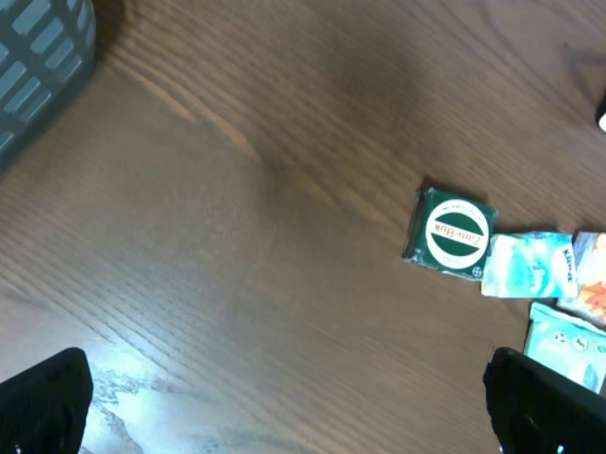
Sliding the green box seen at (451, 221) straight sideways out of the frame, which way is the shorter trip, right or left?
right
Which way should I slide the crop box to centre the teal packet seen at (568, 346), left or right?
right
